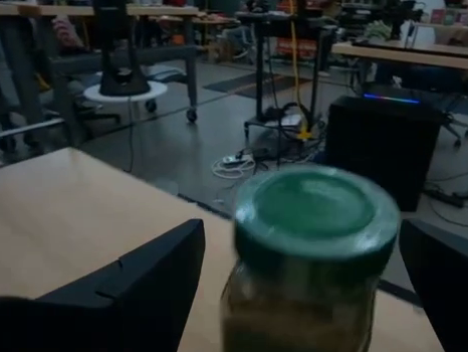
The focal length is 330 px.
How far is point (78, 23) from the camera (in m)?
2.249
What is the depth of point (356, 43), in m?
1.969
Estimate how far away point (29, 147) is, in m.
2.466
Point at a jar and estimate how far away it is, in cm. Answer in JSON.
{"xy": [310, 257], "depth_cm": 7.0}
